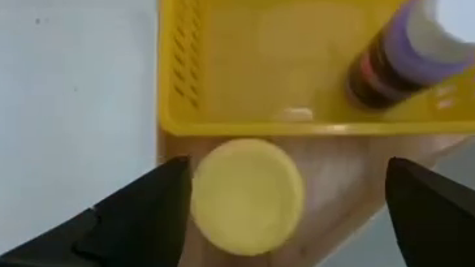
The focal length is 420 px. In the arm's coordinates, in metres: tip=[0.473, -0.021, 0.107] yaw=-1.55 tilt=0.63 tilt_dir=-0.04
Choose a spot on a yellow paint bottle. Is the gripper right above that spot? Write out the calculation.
Yellow paint bottle: at (249, 196)
Going straight down, the gripper lands at: (283, 180)
Gap right in the picture ≈ -0.010 m
Gap up in the picture ≈ -0.004 m
Picture right, in the arm's axes = (cos(yaw), sin(yaw)) = (cos(-1.55), sin(-1.55)) = (0.021, -1.000)
Picture up, in the arm's axes = (-sin(yaw), cos(yaw)) = (1.000, 0.021)
Move = gap right * picture right + gap up * picture up = -0.010 * (0.021, -1.000) + (-0.004) * (1.000, 0.021) = (-0.004, 0.010) m
Goal = tip + move = (0.473, -0.021) + (-0.004, 0.010) = (0.469, -0.011) m
Length of the move = sqrt((-0.004)^2 + 0.010^2) = 0.011 m
Lined up (within 0.02 m)? 0.011 < 0.02, so yes
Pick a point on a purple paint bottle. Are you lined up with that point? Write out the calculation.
Purple paint bottle: at (431, 35)
Going straight down, the gripper lands at: (283, 180)
Gap right in the picture ≈ 0.051 m
Gap up in the picture ≈ 0.050 m
Picture right, in the arm's axes = (cos(yaw), sin(yaw)) = (cos(-1.55), sin(-1.55)) = (0.021, -1.000)
Picture up, in the arm's axes = (-sin(yaw), cos(yaw)) = (1.000, 0.021)
Move = gap right * picture right + gap up * picture up = 0.051 * (0.021, -1.000) + 0.050 * (1.000, 0.021) = (0.051, -0.050) m
Goal = tip + move = (0.473, -0.021) + (0.051, -0.050) = (0.524, -0.071) m
Length of the move = sqrt(0.051^2 + (-0.050)^2) = 0.071 m
Lined up (within 0.02 m)? 0.071 >= 0.02, so no
